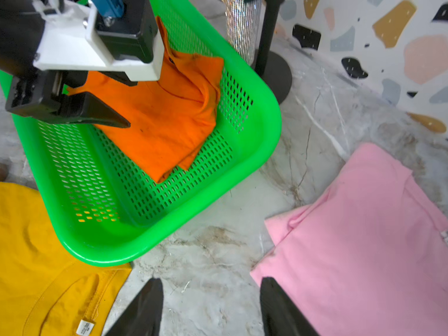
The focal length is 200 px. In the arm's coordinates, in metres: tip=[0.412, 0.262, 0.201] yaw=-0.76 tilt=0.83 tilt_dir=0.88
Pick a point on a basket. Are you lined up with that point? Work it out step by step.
Basket: pixel (105, 253)
Spot straight below the gripper: (223, 267)
Gap right in the picture ≈ -0.109 m
Gap up in the picture ≈ 0.014 m
Picture right, in the arm's axes = (cos(yaw), sin(yaw)) = (cos(-0.76), sin(-0.76)) = (0.725, -0.689)
Picture up, in the arm's axes = (-sin(yaw), cos(yaw)) = (0.689, 0.725)
Move = gap right * picture right + gap up * picture up = -0.109 * (0.725, -0.689) + 0.014 * (0.689, 0.725) = (-0.069, 0.085) m
Target = tip + move = (0.412, 0.262) + (-0.069, 0.085) = (0.343, 0.347) m
Distance to move = sqrt((-0.069)^2 + 0.085^2) = 0.109 m
Lined up (within 0.02 m)? 0.109 >= 0.02, so no
